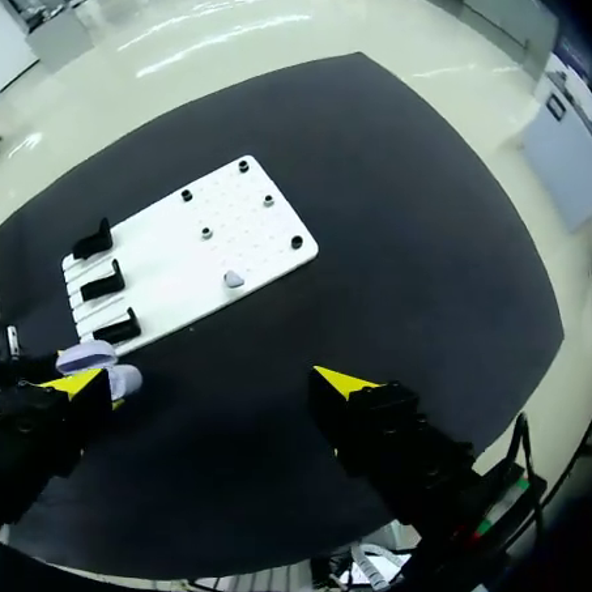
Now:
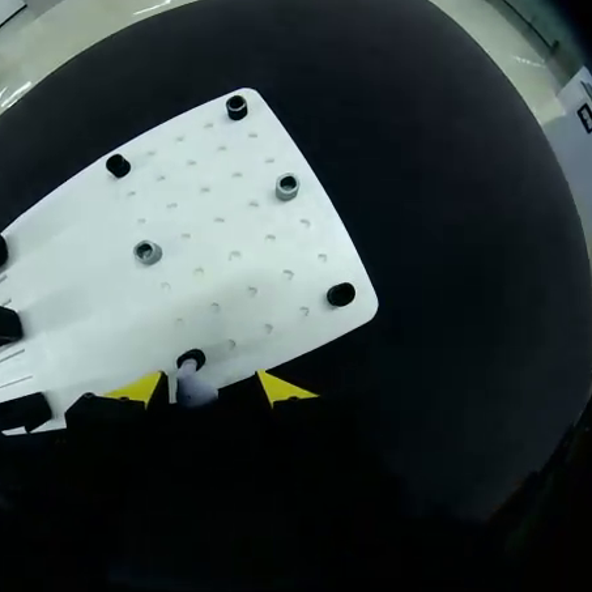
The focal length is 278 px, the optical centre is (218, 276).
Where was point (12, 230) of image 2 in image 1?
[116, 229]
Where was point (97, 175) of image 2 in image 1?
[174, 200]
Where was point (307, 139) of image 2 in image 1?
[279, 178]
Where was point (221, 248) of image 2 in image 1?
[240, 230]
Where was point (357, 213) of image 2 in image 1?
[304, 210]
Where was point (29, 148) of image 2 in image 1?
[118, 185]
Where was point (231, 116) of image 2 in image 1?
[241, 171]
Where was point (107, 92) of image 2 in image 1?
[169, 155]
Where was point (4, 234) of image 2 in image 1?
[111, 230]
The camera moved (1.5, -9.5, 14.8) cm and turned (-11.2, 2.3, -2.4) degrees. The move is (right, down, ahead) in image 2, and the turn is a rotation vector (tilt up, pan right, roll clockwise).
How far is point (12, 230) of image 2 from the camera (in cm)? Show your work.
In image 1: (116, 229)
Lens distortion: too large to triangulate
Depth by eye ≈ 16.9 cm
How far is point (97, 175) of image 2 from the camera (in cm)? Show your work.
In image 1: (174, 200)
Lens distortion: too large to triangulate
Depth by eye ≈ 15.9 cm
